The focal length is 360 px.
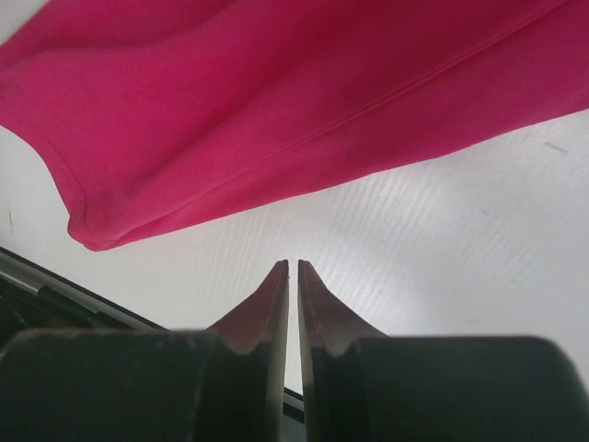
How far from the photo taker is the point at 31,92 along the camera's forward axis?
0.224 metres

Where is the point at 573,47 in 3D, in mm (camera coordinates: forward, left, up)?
(131, -102, 66)

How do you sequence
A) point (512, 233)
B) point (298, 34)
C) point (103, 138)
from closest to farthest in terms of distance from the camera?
point (298, 34)
point (512, 233)
point (103, 138)

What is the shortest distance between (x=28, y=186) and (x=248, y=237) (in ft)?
0.642

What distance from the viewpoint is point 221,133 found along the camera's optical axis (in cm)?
19.0

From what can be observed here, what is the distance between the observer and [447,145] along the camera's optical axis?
16.8 cm

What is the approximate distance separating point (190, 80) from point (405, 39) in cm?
10.8

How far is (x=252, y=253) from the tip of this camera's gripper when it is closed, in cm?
10.9

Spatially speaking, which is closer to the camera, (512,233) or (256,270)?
(512,233)

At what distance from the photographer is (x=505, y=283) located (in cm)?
20.8

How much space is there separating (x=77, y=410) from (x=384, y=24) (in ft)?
0.551

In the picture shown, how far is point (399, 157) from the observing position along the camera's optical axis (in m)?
0.177

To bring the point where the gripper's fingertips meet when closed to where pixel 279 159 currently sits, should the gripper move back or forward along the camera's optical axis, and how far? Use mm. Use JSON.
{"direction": "forward", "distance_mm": 51}

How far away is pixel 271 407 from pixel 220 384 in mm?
29

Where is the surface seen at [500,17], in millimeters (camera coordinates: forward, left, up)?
(134, -77, 79)

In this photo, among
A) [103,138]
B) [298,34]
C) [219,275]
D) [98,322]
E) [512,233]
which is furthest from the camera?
[98,322]

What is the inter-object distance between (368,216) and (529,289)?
0.102 metres

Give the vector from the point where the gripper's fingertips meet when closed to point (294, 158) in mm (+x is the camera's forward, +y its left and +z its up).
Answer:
(47, -1, 54)

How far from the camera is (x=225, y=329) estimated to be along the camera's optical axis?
7.9 cm

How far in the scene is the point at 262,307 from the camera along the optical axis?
0.306 feet

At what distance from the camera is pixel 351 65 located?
16.3cm

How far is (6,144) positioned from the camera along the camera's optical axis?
274 mm

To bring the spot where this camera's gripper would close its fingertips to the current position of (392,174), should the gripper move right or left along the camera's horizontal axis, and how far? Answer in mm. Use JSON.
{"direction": "right", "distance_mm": 54}

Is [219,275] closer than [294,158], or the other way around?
[294,158]

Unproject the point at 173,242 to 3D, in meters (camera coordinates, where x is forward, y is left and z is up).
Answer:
(0.273, 0.093, -0.013)

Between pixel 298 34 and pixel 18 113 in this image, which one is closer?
pixel 298 34

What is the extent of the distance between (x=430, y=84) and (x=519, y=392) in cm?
15.2
